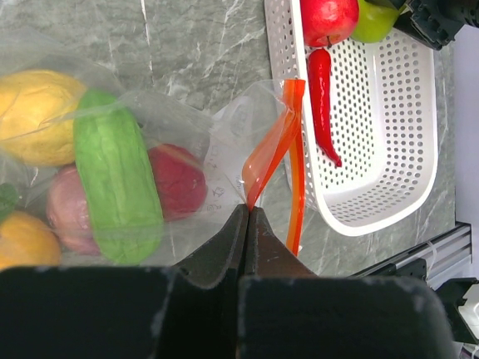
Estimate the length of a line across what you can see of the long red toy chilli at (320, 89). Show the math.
Physical size ~ 14.1 cm
Edge pixels: (317, 50), (328, 158)
Apparent size = sqrt((328 - 317)**2 + (158 - 50)**2) = 109 px
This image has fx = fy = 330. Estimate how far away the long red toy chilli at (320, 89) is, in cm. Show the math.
Distance from the camera = focal length * physical size / apparent size = 330 * 14.1 / 109 = 42.7 cm
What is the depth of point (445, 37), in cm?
37.3
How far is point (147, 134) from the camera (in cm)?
32.3
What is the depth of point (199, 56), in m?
0.352
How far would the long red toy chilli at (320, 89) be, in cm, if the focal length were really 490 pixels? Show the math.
Distance from the camera = focal length * physical size / apparent size = 490 * 14.1 / 109 = 63.4 cm
